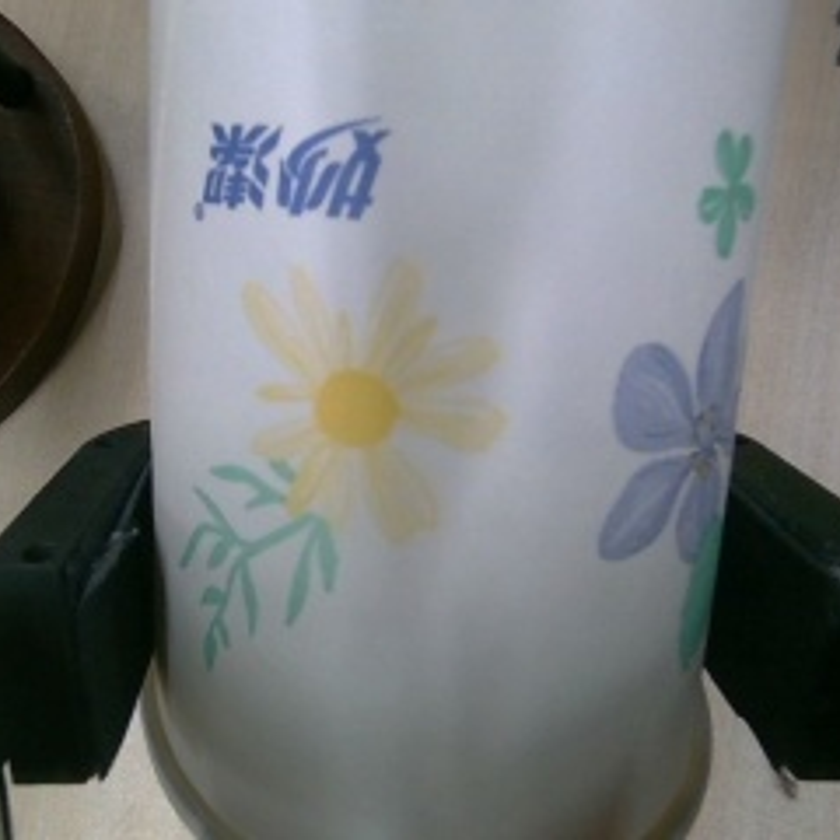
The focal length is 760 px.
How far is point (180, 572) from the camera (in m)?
0.065
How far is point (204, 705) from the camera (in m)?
0.066
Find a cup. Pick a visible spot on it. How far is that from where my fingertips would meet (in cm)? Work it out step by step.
Where the fingertips would meet: at (404, 470), depth ≈ 11.4 cm
Cup: at (460, 176), depth ≈ 4.6 cm
Ahead = object depth - fingertip depth = 4.6 - 11.4 = -6.8 cm
Right of the fingertips ≈ -0.2 cm
Down from the fingertips ≈ -2.2 cm
Straight-line distance = sqrt(ahead^2 + right^2 + down^2) = sqrt((-6.8)^2 + (-0.2)^2 + (-2.2)^2) = 7.1 cm
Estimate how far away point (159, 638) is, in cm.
7.4
